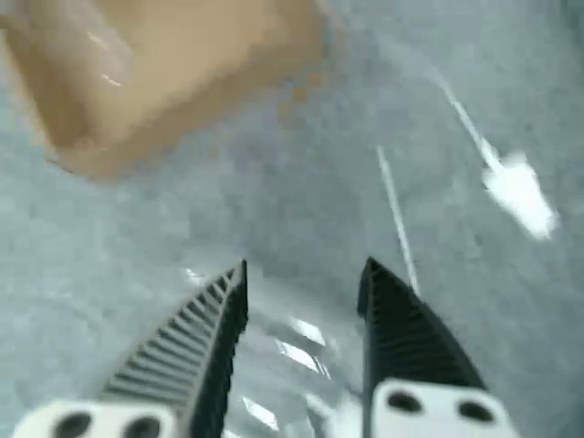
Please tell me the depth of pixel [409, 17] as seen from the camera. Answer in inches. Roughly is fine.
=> The distance from the camera to pixel [409, 17] is 10 inches.
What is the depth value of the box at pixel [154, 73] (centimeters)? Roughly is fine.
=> The z-distance from the camera to the box at pixel [154, 73] is 28 centimeters.
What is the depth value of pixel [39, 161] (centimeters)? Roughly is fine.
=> From where the picture was taken, pixel [39, 161] is about 27 centimeters away.
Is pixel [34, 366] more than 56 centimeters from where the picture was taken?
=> No
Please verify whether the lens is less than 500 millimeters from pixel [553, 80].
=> Yes
